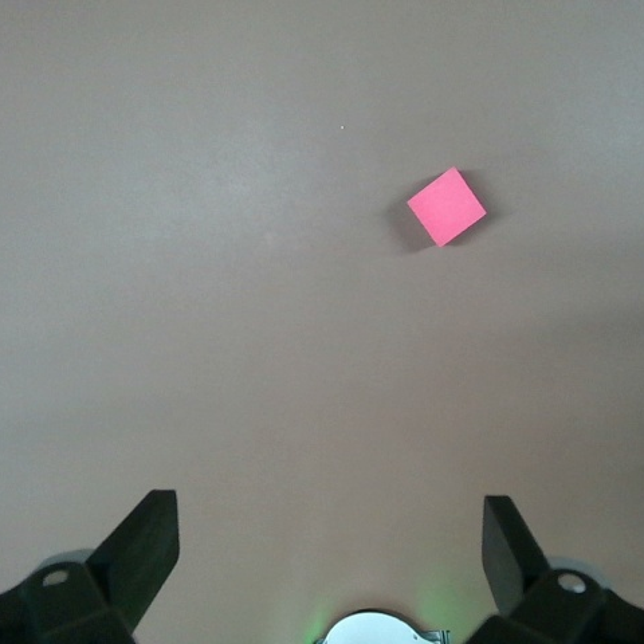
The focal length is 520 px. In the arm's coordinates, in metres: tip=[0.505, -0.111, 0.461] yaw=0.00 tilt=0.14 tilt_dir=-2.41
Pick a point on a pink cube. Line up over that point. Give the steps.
Pink cube: at (447, 207)
Spot straight below the gripper: (396, 308)
Offset right in the image ≈ 0.057 m
Offset up in the image ≈ 0.114 m
Image right, in the arm's axes = (cos(yaw), sin(yaw)) = (cos(0.00), sin(0.00)) = (1.000, 0.000)
Image up, in the arm's axes = (-sin(yaw), cos(yaw)) = (0.000, 1.000)
Move = offset right × image right + offset up × image up = 0.057 × (1.000, 0.000) + 0.114 × (0.000, 1.000) = (0.057, 0.114) m
Goal = tip + move = (0.505, -0.111) + (0.057, 0.114) = (0.562, 0.003) m
Distance to move = √(0.057² + 0.114²) = 0.127 m
Lined up already (within 0.02 m)? 0.127 ≥ 0.02, so no
